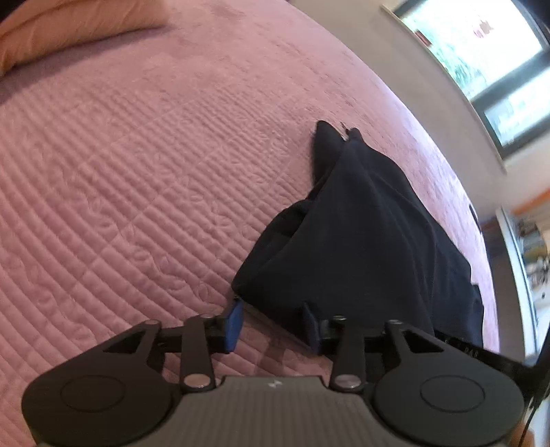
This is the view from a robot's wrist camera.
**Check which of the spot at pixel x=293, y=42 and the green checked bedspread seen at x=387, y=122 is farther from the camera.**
There isn't a green checked bedspread in this view.

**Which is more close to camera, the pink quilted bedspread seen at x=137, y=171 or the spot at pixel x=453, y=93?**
The pink quilted bedspread seen at x=137, y=171.

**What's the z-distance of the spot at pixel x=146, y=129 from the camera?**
16.1 centimeters.

